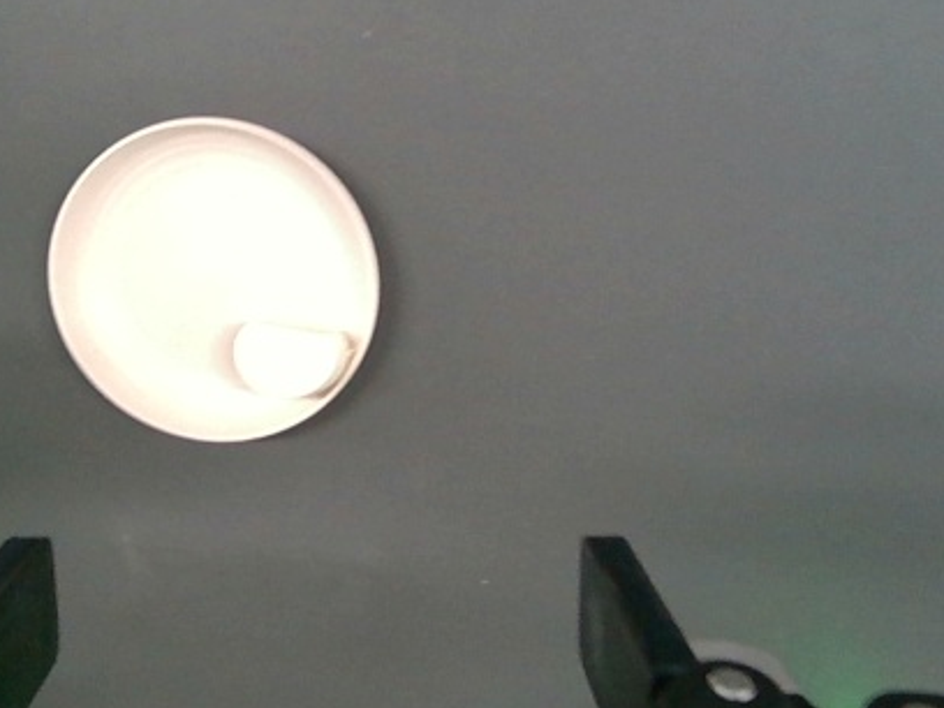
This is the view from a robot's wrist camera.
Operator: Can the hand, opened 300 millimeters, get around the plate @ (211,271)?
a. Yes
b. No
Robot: a.
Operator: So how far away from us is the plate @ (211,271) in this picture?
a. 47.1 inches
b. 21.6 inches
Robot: b.
